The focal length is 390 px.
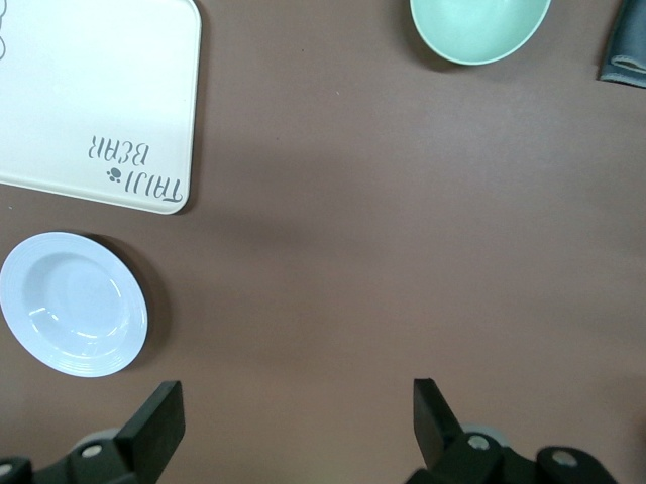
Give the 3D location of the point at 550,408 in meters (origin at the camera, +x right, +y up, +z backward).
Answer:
(0.311, -0.229, -0.535)

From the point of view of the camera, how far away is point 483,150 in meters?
0.46

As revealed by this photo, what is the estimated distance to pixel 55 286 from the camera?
0.56 m

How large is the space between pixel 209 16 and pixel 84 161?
0.825 feet

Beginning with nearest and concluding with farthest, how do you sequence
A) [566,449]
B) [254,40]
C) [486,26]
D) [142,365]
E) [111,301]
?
[566,449] → [486,26] → [254,40] → [111,301] → [142,365]

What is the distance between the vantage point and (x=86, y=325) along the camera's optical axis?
571mm

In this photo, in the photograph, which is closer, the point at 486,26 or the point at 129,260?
the point at 486,26

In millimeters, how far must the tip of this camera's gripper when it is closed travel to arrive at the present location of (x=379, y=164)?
358

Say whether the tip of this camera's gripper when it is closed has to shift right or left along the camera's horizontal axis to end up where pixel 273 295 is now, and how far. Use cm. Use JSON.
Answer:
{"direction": "left", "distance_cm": 6.1}

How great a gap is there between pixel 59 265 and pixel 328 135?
0.42 meters

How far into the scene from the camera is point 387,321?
1.736 ft

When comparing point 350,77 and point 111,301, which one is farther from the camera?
point 111,301

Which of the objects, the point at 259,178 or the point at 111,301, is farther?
the point at 111,301

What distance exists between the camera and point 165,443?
13.1 centimetres

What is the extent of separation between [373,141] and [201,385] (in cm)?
43.7

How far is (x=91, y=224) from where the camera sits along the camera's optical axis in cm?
54.3

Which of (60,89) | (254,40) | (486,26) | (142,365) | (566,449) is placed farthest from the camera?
(142,365)

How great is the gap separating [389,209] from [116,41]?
1.288 feet

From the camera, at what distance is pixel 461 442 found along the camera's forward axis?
107mm

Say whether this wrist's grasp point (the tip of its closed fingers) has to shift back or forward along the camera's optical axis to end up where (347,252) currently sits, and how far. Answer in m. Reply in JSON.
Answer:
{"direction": "forward", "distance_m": 0.347}

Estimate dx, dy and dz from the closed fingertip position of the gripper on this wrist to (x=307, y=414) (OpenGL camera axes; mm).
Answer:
(-16, -197, -418)

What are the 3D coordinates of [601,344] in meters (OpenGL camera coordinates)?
(0.358, -0.131, -0.503)

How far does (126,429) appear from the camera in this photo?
0.12m

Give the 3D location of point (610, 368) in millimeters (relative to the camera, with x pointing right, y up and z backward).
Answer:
(375, -165, -510)

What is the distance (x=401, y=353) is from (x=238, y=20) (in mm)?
469

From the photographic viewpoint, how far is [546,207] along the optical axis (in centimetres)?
46.7

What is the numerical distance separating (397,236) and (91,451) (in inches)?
16.88
